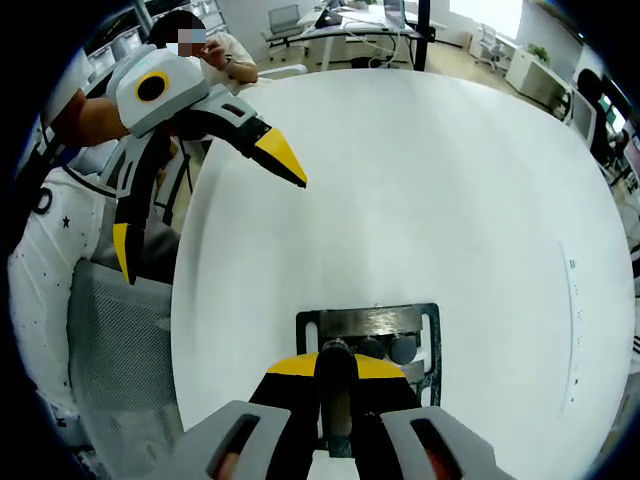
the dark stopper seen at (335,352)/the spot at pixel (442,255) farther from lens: the spot at pixel (442,255)
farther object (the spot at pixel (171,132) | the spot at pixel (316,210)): the spot at pixel (316,210)
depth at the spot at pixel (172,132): 131 mm
